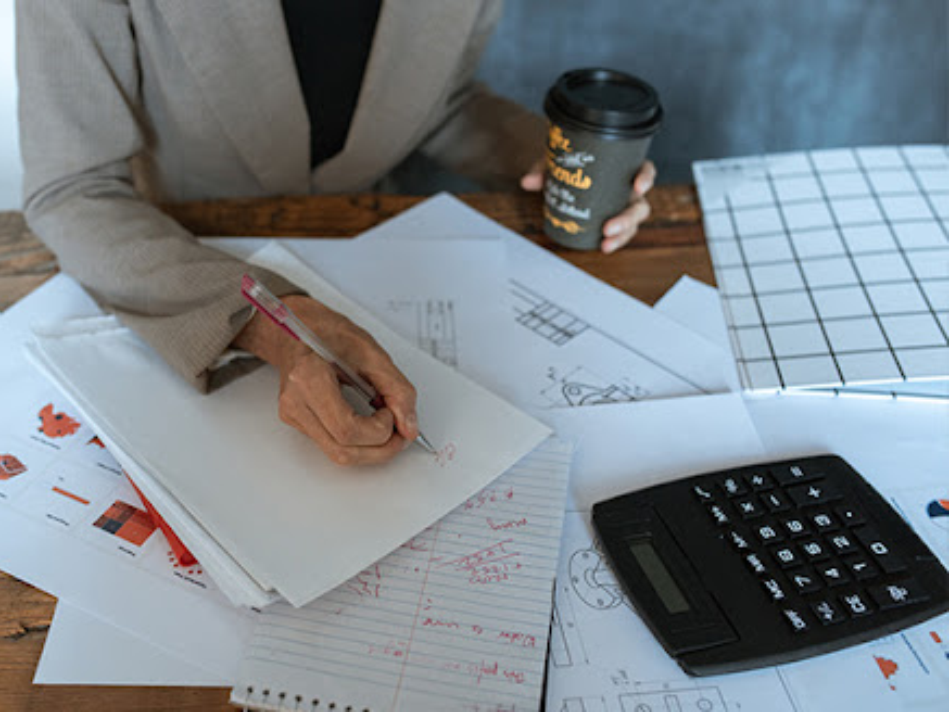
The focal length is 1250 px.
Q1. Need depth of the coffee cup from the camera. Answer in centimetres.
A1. Around 89.2 cm

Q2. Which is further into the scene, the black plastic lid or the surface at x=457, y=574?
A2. The black plastic lid

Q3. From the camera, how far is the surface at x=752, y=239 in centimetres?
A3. Around 96.9 cm

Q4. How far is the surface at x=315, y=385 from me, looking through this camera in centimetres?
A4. Around 75.7 cm

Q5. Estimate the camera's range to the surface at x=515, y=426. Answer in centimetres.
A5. Around 79.4 cm

